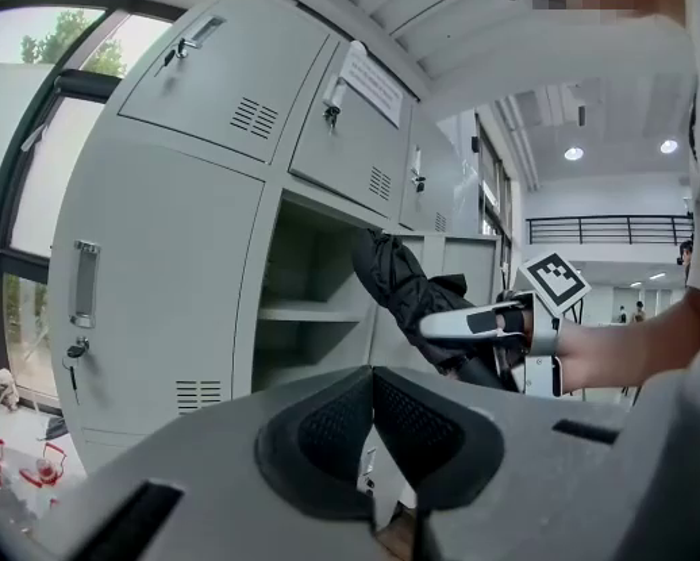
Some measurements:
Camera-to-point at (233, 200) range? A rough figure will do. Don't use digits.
Twenty-seven centimetres
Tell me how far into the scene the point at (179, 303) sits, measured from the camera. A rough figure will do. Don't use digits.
Twenty-four centimetres
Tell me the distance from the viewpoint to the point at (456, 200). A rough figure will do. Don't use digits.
Seventy-five centimetres
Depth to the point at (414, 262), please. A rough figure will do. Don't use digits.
Twenty-four centimetres
